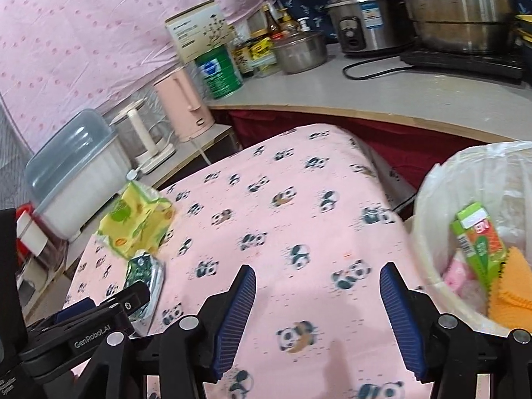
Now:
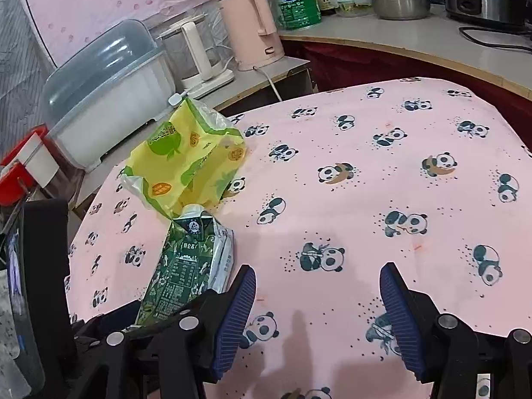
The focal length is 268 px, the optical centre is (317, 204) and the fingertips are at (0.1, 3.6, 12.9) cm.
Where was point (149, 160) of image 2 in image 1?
[111, 225]
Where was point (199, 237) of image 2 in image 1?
[144, 267]
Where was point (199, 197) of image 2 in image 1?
[146, 245]
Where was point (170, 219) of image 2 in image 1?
[127, 260]
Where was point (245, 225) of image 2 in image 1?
[171, 258]
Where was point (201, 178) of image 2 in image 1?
[147, 234]
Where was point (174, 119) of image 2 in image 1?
[124, 196]
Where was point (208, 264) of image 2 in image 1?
[149, 283]
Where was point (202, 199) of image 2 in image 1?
[148, 246]
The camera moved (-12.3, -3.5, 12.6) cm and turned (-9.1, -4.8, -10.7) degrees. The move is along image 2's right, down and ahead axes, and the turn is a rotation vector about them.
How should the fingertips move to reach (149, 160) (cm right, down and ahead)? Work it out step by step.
Same point in image 1: (111, 225)
Lens distortion: too large to triangulate
Estimated depth ≈ 21.9 cm
Right of the camera ≈ -16.3 cm
Down from the camera ≈ -4.3 cm
From the fingertips = (right, down, depth) - fingertips = (-16.3, -4.3, 21.9) - (0.1, 3.6, 12.9) = (-16.4, -7.9, 9.0) cm
Would the fingertips close on that exact spot? no
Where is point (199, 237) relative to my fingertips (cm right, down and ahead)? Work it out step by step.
Same point in image 1: (144, 267)
Lens distortion: too large to triangulate
Estimated depth ≈ 21.4 cm
Right of the camera ≈ -10.2 cm
Down from the camera ≈ 2.8 cm
From the fingertips = (right, down, depth) - fingertips = (-10.2, 2.8, 21.4) - (0.1, 3.6, 12.9) = (-10.3, -0.8, 8.5) cm
Would the fingertips close on that exact spot? no
